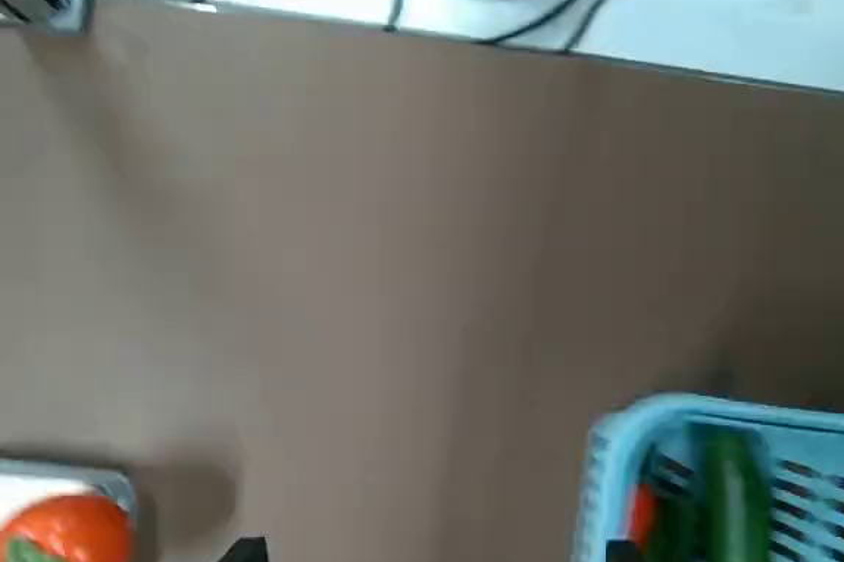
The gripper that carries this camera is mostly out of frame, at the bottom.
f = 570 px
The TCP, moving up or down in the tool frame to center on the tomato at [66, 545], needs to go 4.2 inches down.
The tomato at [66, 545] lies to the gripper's left.
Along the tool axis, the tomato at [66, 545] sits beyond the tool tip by 8.4 inches.
